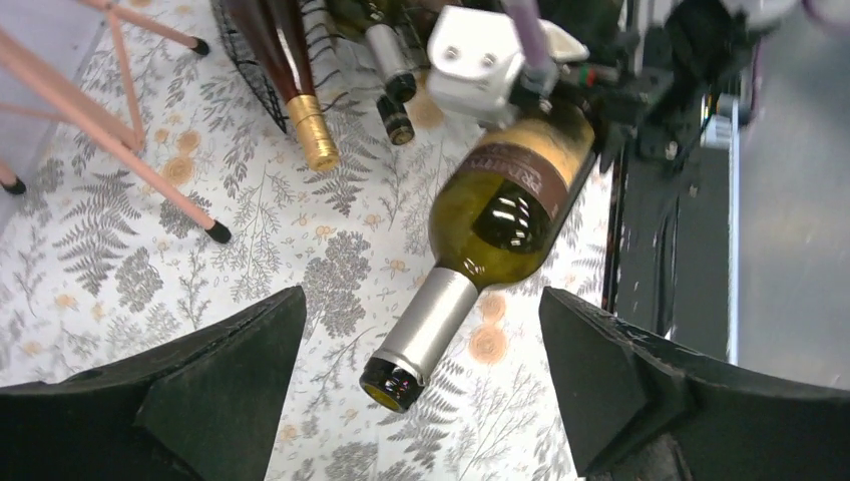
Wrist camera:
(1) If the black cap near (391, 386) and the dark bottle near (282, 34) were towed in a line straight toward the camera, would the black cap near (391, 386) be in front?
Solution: yes
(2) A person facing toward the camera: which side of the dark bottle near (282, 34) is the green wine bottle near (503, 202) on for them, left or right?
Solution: left
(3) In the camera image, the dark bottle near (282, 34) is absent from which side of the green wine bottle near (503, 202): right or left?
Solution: right
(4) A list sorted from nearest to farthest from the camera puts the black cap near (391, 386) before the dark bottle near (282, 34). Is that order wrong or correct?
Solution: correct
